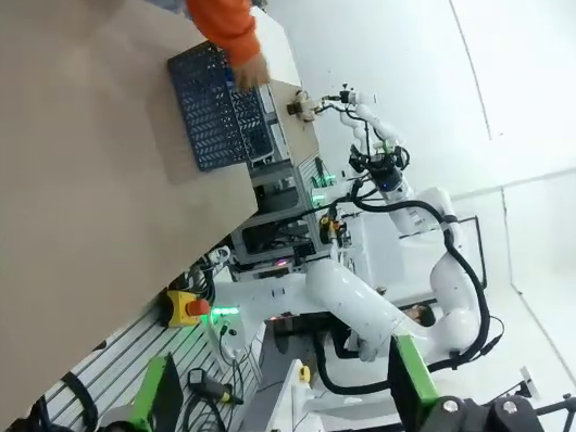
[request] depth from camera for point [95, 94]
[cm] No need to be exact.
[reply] ~57 centimetres
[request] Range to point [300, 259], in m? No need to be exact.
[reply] ~3.06 metres
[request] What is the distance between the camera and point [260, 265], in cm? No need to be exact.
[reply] ~317 centimetres
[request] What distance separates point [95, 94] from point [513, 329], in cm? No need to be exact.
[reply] ~402 centimetres
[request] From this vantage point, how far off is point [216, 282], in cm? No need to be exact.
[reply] ~109 centimetres
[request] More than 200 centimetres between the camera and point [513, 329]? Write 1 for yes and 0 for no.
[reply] 1
